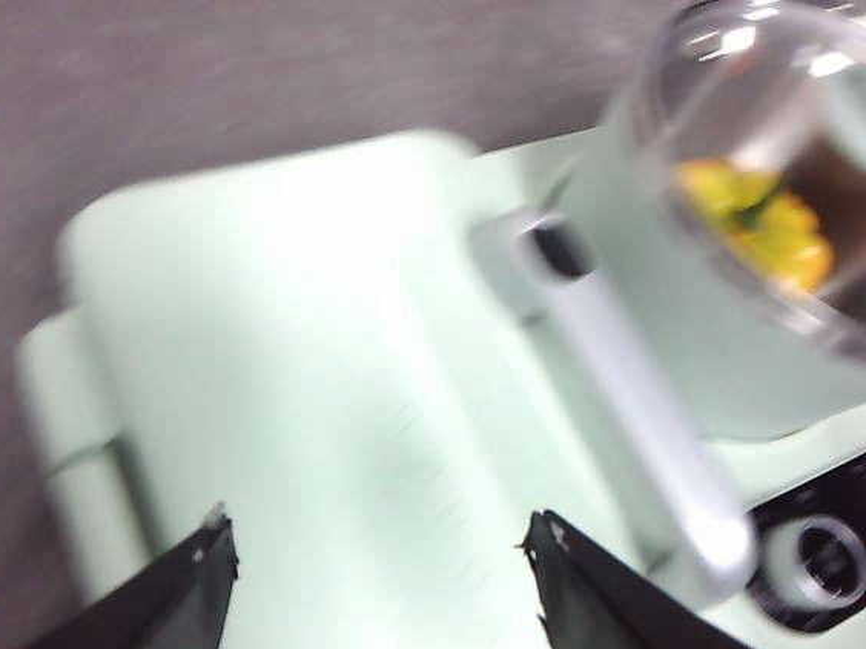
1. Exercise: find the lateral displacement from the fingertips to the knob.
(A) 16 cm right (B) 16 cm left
(A) 16 cm right
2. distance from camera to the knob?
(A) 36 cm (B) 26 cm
(B) 26 cm
